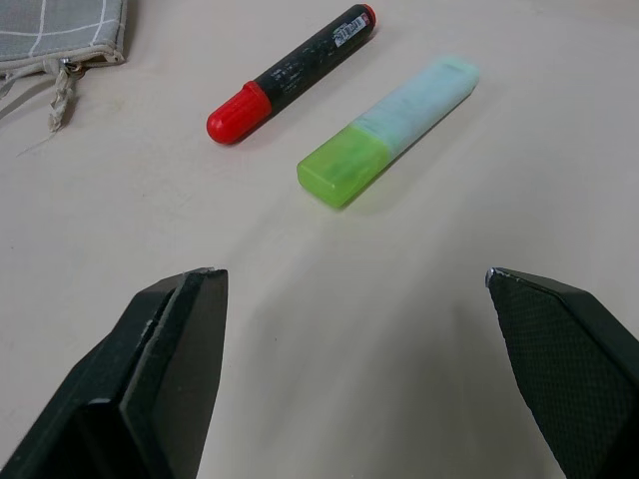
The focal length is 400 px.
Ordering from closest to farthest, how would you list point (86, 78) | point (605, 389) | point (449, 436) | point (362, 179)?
point (605, 389) < point (449, 436) < point (362, 179) < point (86, 78)

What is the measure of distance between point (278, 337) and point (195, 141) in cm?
10.7

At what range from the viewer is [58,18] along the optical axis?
22.8cm

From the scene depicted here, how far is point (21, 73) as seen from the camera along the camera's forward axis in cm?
21.4

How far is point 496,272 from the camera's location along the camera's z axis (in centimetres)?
9.8

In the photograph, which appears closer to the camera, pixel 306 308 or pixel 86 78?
pixel 306 308

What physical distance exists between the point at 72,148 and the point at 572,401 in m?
0.21

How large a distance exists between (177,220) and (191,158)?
0.04 m

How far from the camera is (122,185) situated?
174 millimetres

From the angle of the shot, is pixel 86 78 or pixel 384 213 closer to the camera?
pixel 384 213

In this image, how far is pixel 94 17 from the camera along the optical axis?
0.23 m

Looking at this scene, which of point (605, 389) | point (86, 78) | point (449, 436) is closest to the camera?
point (605, 389)

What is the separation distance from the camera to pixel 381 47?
0.22 metres

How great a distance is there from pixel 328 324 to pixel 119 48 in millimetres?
201

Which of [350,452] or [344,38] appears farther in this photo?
[344,38]

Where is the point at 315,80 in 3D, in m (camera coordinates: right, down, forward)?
(0.001, -0.082, 0.202)

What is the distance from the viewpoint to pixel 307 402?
11.8cm

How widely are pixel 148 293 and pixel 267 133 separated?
12.8 cm

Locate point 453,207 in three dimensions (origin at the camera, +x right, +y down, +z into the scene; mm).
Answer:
(55, -13, 156)

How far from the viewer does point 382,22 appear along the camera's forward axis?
229 mm

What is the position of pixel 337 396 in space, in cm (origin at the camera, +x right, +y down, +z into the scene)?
(0.7, 4.8, 11.9)

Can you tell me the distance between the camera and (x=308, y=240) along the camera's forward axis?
0.15 m

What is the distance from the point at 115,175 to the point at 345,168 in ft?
0.34
